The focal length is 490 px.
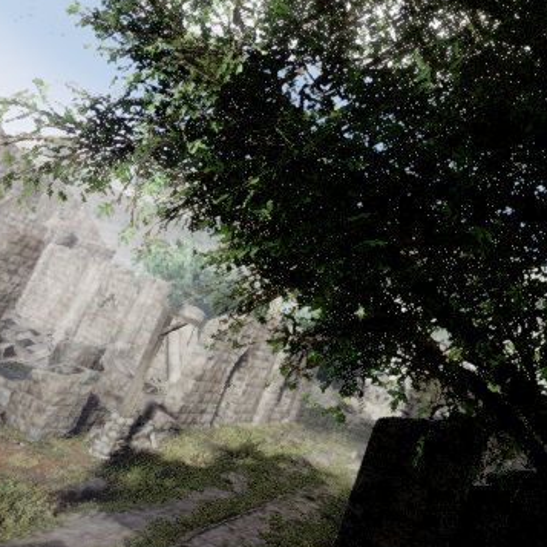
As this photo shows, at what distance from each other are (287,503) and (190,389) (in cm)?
717

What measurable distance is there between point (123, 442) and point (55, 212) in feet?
115

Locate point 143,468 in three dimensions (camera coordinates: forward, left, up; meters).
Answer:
(14.84, 3.47, -5.40)

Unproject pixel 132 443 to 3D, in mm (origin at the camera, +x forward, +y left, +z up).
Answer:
(17940, 4559, -5695)

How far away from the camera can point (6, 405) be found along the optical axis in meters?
16.7

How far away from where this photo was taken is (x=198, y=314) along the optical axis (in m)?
38.1

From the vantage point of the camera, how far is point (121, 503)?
43.3 feet

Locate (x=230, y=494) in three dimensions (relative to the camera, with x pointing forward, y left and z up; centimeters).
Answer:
(1600, 117, -678)

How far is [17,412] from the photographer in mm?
16159

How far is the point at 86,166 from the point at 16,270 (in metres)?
15.0

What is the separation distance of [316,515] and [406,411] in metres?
30.1

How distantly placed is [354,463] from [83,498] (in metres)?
16.6

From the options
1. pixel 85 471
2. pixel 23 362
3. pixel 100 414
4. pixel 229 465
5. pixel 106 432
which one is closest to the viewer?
pixel 85 471

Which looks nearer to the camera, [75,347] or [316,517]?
[316,517]

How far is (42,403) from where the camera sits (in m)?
15.9

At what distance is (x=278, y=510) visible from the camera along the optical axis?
51.8 ft

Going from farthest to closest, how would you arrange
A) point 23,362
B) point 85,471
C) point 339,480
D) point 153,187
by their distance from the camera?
point 23,362 → point 339,480 → point 85,471 → point 153,187

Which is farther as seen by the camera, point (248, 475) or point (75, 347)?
point (75, 347)

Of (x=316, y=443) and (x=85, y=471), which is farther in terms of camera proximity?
(x=316, y=443)

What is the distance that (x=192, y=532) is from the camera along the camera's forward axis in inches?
500

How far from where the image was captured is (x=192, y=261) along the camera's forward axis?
53631 mm

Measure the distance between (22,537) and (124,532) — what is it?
2.10 metres

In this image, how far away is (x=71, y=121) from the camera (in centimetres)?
542
